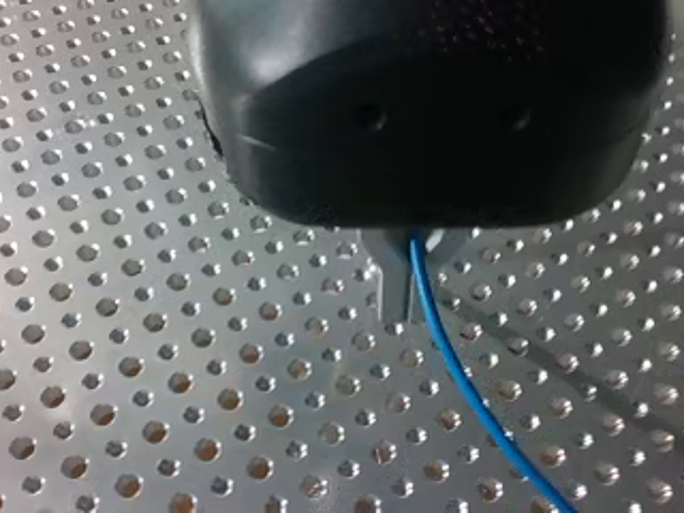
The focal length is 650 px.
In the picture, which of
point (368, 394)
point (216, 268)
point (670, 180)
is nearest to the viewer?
point (368, 394)

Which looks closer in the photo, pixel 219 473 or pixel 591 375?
pixel 219 473

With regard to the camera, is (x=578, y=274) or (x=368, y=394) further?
(x=578, y=274)

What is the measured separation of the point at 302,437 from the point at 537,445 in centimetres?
8.8

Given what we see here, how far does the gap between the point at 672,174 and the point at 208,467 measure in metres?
0.257

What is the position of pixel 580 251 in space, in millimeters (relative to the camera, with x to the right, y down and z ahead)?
(108, -2, 292)

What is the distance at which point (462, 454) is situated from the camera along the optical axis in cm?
23.9

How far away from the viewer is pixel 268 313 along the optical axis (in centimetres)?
26.7

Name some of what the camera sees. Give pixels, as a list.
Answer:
- thin blue cable (464,394)

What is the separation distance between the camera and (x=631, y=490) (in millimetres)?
234

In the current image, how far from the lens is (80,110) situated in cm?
31.7

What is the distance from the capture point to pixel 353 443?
237 millimetres

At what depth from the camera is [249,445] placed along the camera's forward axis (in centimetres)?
23.5

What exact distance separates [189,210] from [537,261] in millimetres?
156

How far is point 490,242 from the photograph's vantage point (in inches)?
11.41

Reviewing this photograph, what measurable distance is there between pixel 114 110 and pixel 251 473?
0.188m

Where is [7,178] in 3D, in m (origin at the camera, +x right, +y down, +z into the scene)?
(-0.147, -0.034, 0.292)

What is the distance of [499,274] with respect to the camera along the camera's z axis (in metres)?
0.282
